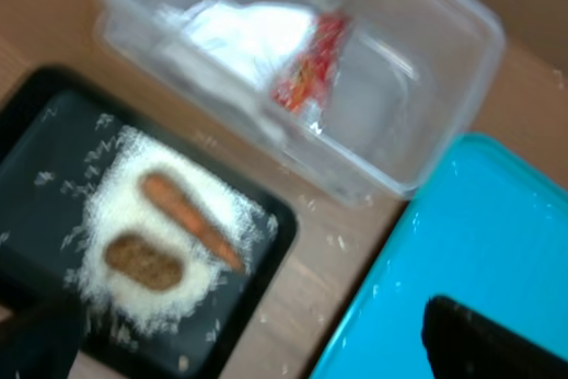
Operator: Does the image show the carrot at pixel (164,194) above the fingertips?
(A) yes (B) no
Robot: A
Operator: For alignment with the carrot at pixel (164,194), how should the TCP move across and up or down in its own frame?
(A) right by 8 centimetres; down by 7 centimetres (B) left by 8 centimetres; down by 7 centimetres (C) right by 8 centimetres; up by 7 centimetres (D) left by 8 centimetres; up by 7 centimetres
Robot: B
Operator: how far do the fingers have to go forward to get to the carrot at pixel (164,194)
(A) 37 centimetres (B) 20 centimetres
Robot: B
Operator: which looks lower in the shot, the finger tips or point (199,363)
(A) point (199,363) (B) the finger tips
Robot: A
